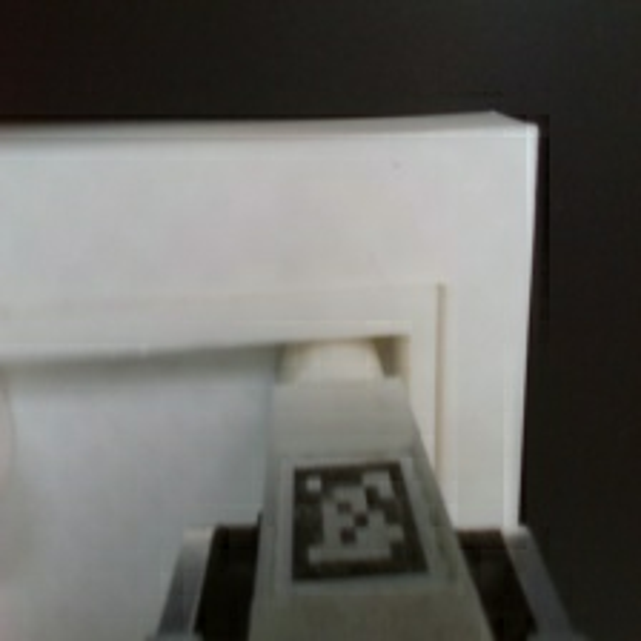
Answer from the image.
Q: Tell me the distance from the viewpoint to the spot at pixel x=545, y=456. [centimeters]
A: about 14.6 cm
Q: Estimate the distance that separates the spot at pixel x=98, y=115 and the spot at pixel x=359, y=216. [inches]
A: about 3.0 in
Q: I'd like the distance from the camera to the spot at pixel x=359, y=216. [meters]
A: about 0.105 m
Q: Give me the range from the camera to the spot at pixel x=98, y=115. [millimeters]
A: about 125 mm
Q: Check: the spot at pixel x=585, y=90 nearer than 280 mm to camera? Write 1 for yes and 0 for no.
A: 1
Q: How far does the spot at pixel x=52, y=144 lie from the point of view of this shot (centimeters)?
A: about 10.2 cm
